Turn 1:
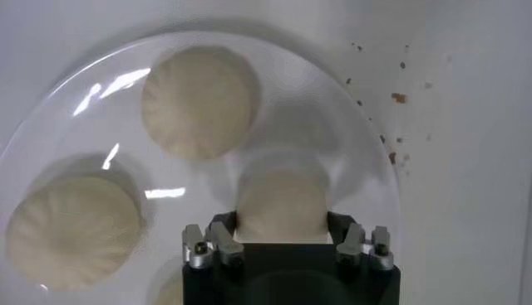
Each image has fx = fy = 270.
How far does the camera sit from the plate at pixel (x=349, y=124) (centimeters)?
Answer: ~22.6 centimeters
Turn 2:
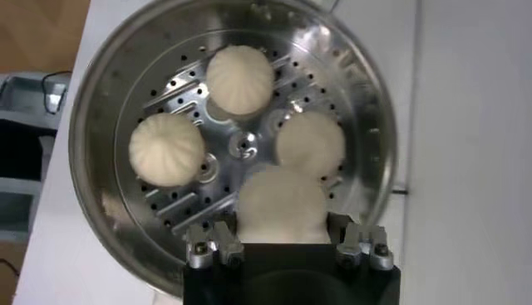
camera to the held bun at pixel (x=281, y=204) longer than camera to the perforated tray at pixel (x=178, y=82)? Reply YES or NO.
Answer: NO
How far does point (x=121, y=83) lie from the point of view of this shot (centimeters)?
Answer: ~28.8 centimeters
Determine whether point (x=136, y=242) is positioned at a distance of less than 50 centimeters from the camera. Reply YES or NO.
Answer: YES
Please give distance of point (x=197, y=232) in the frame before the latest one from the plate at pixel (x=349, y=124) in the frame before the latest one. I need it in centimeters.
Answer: ~14.6 centimeters
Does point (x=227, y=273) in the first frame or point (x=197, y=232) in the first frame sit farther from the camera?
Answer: point (x=197, y=232) in the first frame
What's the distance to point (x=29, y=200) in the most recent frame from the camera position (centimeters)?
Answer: ~85.7 centimeters
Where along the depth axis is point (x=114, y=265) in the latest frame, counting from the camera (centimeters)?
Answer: ~41.7 centimeters
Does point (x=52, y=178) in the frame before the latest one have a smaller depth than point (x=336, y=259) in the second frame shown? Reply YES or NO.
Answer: NO
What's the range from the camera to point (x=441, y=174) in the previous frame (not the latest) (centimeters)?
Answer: ~25.9 centimeters
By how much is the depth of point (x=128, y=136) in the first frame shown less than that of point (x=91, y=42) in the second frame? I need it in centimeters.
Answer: 23.9 centimeters
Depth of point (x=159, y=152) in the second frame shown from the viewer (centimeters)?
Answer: ~25.6 centimeters
